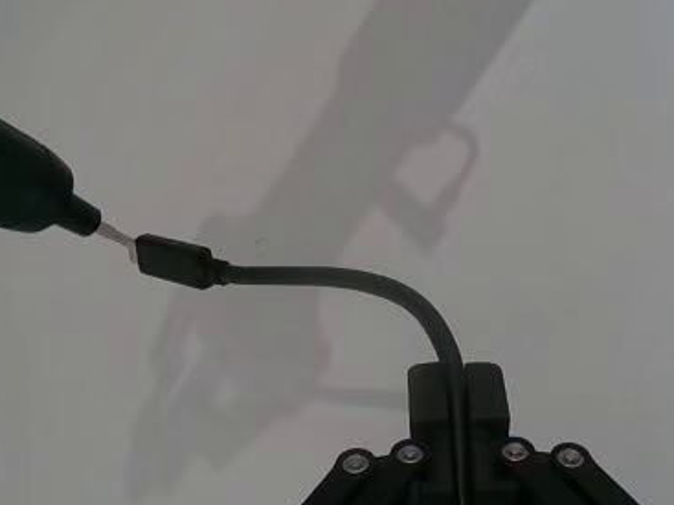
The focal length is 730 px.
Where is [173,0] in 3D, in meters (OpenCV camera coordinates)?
(-0.099, -0.154, 0.473)

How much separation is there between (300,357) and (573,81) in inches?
6.37

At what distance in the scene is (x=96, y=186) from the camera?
46.1cm

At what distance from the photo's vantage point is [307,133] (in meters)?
0.362

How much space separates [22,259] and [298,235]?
0.231 metres

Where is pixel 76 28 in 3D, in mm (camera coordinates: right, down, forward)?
(-179, -154, 539)

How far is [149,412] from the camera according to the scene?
1.191ft

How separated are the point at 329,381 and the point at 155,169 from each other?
187mm

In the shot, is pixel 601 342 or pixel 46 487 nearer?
pixel 601 342

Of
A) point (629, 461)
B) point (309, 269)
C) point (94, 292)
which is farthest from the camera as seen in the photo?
point (94, 292)

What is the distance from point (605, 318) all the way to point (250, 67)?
245 millimetres

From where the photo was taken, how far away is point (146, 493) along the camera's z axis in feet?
1.131

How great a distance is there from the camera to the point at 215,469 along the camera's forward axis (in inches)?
12.76

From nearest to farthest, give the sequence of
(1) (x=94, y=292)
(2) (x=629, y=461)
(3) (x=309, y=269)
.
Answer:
(2) (x=629, y=461) → (3) (x=309, y=269) → (1) (x=94, y=292)

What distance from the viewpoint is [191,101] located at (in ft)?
1.406

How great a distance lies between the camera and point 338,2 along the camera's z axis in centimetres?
37.6

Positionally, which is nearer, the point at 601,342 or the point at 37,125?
the point at 601,342

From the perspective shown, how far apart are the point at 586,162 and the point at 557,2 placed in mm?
74

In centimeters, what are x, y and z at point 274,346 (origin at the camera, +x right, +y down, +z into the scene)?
(-2.7, 4.3, 33.0)

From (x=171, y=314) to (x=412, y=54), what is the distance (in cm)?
17.5

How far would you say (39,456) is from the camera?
40.3 cm

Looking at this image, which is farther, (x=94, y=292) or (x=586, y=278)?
(x=94, y=292)

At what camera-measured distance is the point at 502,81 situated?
301 mm
